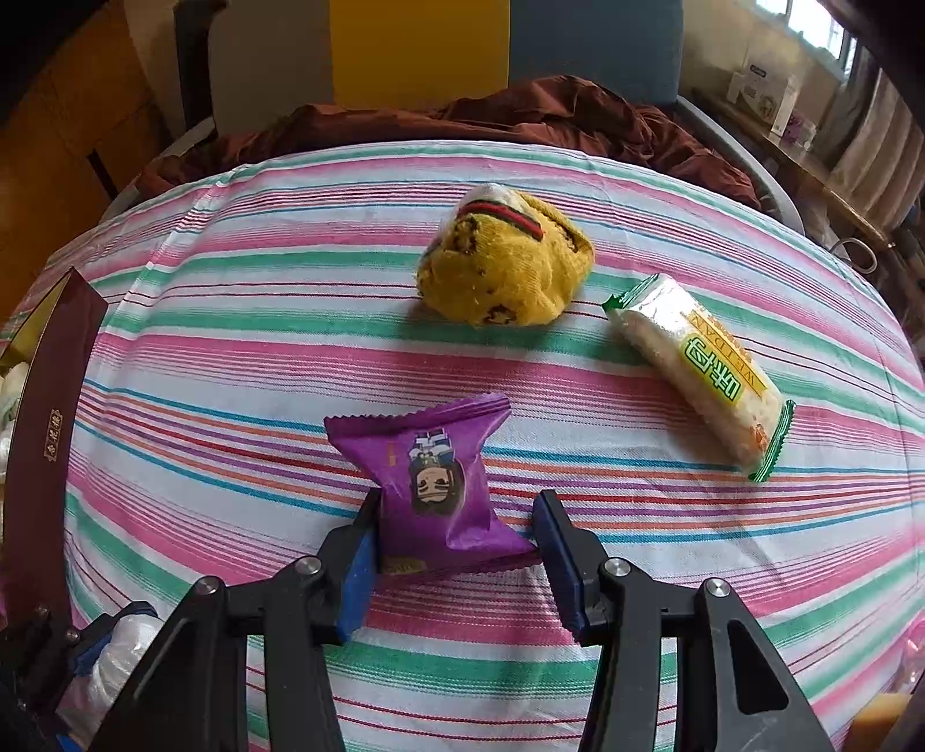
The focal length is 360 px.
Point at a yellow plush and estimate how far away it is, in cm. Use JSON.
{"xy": [509, 260], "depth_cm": 11.8}
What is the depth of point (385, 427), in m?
0.102
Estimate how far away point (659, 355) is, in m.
0.132
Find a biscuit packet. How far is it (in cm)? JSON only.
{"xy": [666, 324], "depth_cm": 13.2}
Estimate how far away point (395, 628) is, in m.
0.102
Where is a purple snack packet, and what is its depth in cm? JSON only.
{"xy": [438, 520], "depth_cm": 9.0}
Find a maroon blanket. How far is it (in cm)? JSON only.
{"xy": [560, 110], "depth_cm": 29.7}
